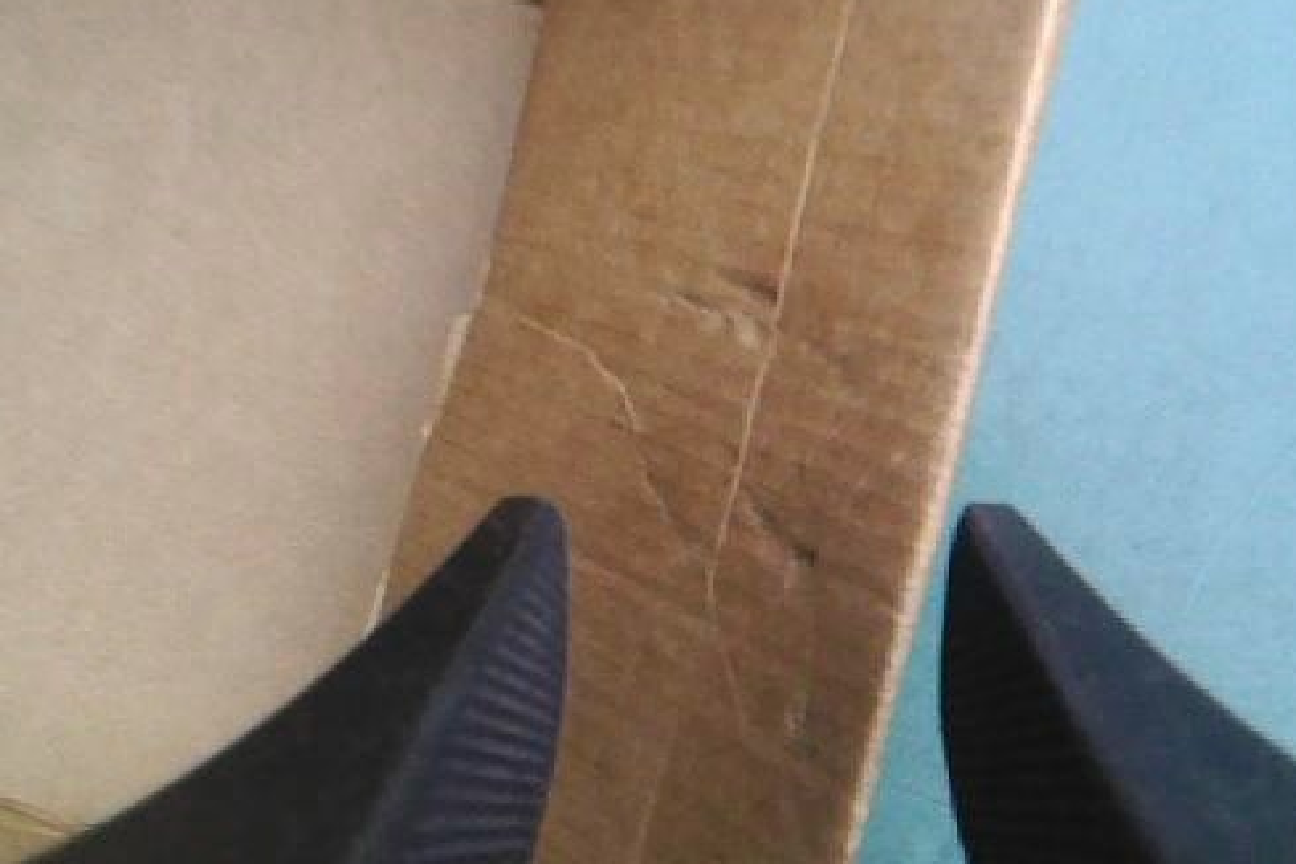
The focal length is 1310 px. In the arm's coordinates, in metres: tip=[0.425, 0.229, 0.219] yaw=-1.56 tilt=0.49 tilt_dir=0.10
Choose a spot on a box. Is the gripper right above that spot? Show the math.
Box: pixel (438, 102)
Spot straight below the gripper: (764, 548)
Gap right in the picture ≈ -0.067 m
Gap up in the picture ≈ 0.076 m
Picture right, in the arm's axes = (cos(yaw), sin(yaw)) = (cos(-1.56), sin(-1.56)) = (0.011, -1.000)
Picture up, in the arm's axes = (-sin(yaw), cos(yaw)) = (1.000, 0.011)
Move = gap right × picture right + gap up × picture up = -0.067 × (0.011, -1.000) + 0.076 × (1.000, 0.011) = (0.075, 0.068) m
Target = tip + move = (0.425, 0.229) + (0.075, 0.068) = (0.500, 0.297) m
Length of the move = √(0.075² + 0.068²) = 0.101 m
Lined up (within 0.02 m)? 0.101 ≥ 0.02, so no
